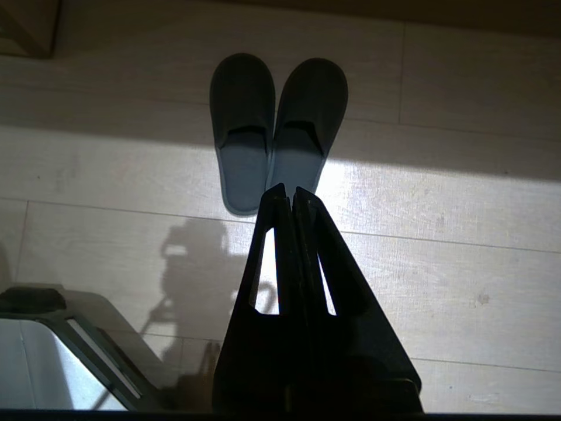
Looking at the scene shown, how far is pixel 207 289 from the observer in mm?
613

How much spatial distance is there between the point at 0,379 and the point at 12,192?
366 millimetres

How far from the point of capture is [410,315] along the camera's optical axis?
0.629 meters

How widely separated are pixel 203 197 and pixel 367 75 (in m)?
0.355

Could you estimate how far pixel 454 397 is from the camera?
2.036ft

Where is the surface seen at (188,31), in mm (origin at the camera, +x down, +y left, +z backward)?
(-313, 162, -655)

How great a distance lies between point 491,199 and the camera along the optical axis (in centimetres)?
66.0

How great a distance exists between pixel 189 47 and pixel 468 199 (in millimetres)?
547

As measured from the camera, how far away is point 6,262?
59.3 centimetres

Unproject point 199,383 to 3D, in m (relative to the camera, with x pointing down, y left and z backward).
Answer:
(0.277, 0.130, -0.596)

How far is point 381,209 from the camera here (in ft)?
2.119

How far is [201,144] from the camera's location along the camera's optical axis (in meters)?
0.638

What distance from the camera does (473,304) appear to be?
0.639m

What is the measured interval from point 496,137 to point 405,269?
0.283m

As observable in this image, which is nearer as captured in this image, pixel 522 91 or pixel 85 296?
pixel 85 296

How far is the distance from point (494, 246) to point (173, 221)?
0.538m

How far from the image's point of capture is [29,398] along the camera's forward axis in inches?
13.78

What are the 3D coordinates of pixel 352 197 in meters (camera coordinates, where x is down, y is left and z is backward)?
(-0.022, -0.121, -0.645)

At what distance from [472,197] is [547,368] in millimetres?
299

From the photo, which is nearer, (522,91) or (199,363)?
(199,363)
